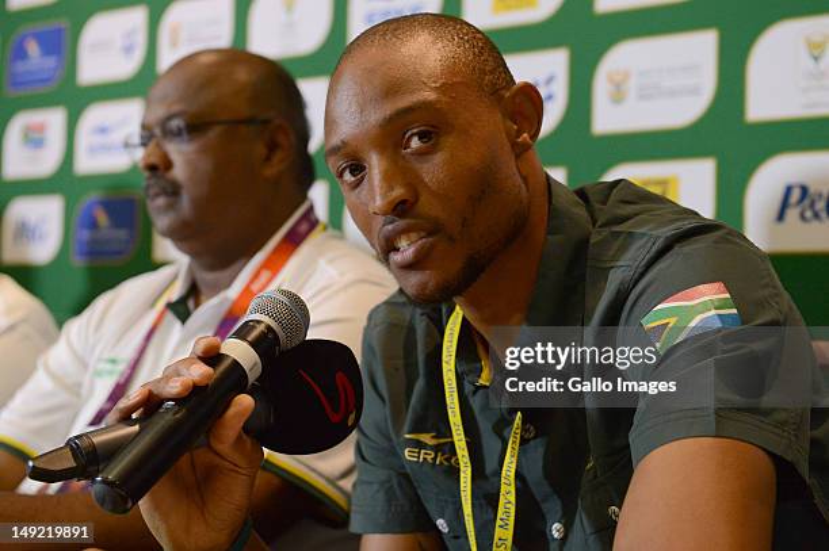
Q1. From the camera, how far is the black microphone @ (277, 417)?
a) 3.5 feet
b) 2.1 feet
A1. a

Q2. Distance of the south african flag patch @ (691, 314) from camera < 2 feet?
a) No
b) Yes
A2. a

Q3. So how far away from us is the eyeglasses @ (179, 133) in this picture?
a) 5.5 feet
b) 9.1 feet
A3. a

